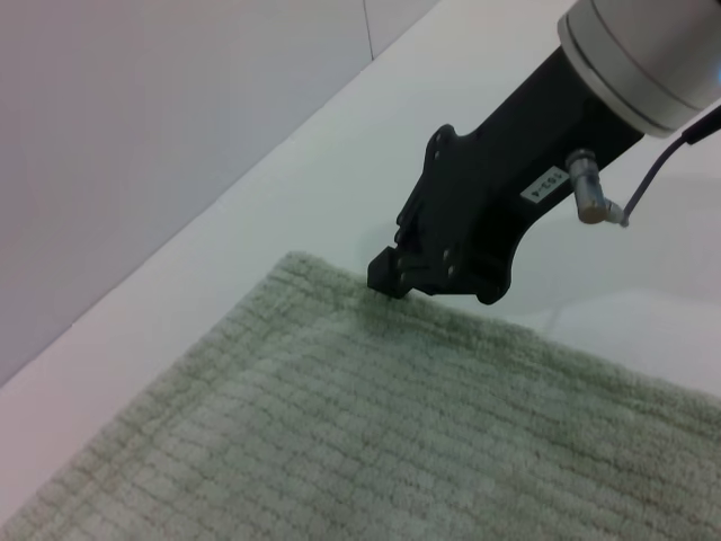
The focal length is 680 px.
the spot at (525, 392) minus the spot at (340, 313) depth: -5.1 centimeters
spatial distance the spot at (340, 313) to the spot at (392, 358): 4.0 centimeters
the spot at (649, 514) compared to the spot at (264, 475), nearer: The spot at (649, 514)
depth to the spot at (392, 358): 32.0 centimeters
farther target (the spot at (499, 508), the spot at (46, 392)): The spot at (46, 392)
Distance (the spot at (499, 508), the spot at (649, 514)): 5.3 centimeters
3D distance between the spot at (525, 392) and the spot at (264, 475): 11.5 centimeters
